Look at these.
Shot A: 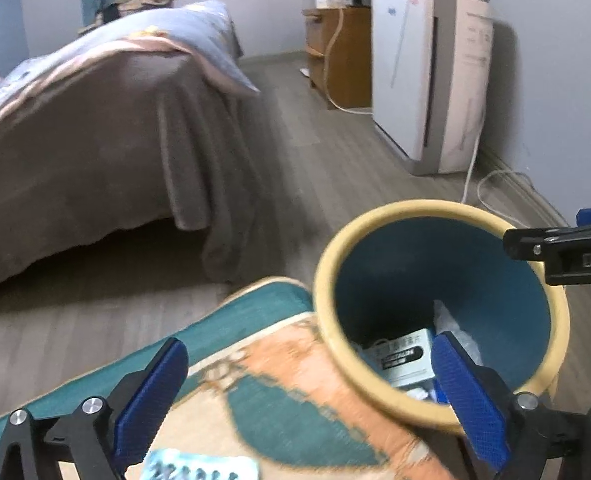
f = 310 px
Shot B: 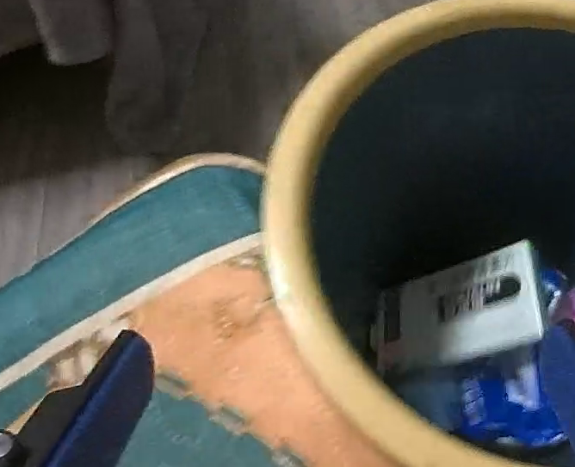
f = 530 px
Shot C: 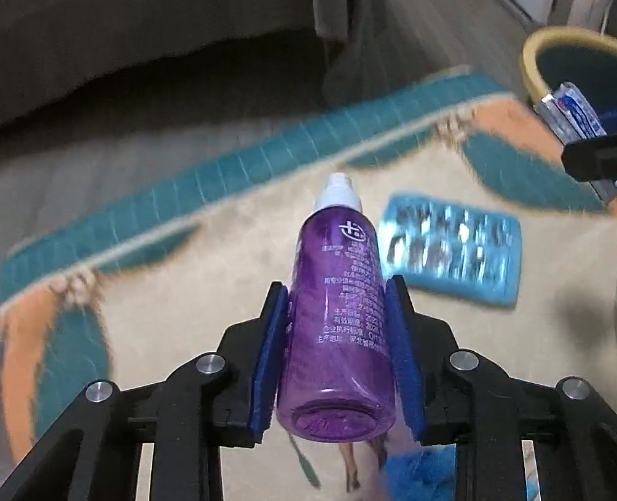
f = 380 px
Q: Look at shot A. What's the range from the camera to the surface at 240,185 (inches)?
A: 26.0 in
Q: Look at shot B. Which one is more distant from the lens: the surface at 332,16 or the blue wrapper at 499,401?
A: the surface at 332,16
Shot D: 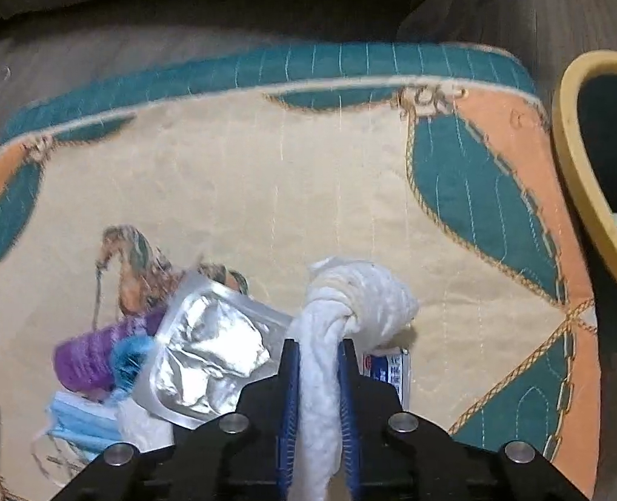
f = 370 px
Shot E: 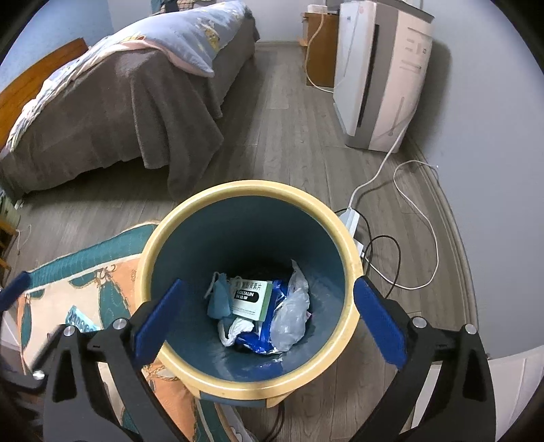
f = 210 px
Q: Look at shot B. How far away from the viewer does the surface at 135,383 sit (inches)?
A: 4.3 in
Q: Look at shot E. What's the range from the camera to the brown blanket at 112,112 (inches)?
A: 15.4 in
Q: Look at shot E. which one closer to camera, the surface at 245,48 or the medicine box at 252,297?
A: the medicine box at 252,297
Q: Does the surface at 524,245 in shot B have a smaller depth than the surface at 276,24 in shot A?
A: yes
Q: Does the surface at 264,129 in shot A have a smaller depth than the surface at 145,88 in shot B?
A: no
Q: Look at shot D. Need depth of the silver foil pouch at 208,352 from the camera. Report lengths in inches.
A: 5.9 in
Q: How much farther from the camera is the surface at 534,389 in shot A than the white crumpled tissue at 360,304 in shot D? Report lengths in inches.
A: 0.9 in
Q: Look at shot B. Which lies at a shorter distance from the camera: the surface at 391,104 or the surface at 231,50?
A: the surface at 391,104
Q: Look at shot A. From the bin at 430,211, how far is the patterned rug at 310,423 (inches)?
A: 10.4 in
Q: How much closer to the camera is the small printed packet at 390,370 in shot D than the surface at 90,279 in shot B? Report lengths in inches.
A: 2.4 in
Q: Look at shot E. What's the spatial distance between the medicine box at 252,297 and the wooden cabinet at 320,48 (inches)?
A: 48.6 in
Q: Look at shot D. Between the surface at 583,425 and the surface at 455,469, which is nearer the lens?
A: the surface at 455,469
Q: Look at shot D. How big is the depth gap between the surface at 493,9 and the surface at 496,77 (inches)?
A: 15.1 in
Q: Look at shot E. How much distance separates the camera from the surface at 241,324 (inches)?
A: 13.3 in
